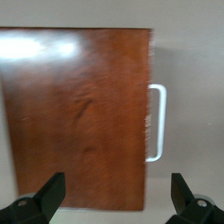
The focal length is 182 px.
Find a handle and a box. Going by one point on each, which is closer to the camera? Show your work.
Handle: pixel (161, 122), depth ≈ 53.8 cm
Box: pixel (77, 117), depth ≈ 31.6 cm
Comparison: 31.6 < 53.8
Closer to the camera: box
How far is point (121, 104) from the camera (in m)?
0.309
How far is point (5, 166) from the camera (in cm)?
57.8
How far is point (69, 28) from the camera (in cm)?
28.4
